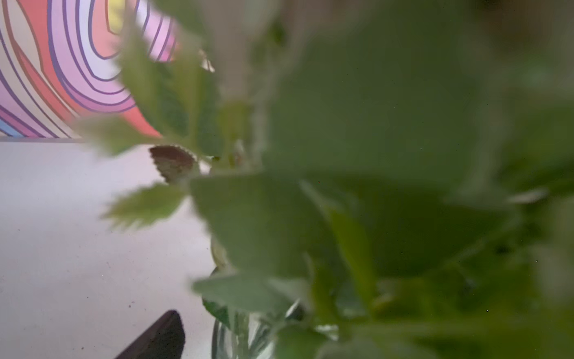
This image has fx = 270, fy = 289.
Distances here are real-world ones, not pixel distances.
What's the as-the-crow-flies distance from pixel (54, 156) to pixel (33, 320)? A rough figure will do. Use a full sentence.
The 3D distance between pixel (54, 156) and pixel (33, 320) comes to 10 inches.
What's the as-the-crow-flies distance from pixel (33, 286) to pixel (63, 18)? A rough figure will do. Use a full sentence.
The 3D distance between pixel (33, 286) and pixel (63, 18) comes to 14 inches.
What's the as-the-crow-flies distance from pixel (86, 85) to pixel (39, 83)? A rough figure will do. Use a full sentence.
The 3D distance between pixel (86, 85) and pixel (39, 83) comes to 2 inches.
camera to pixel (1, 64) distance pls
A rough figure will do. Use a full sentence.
The estimated depth of pixel (1, 64) from the camera is 16 inches.
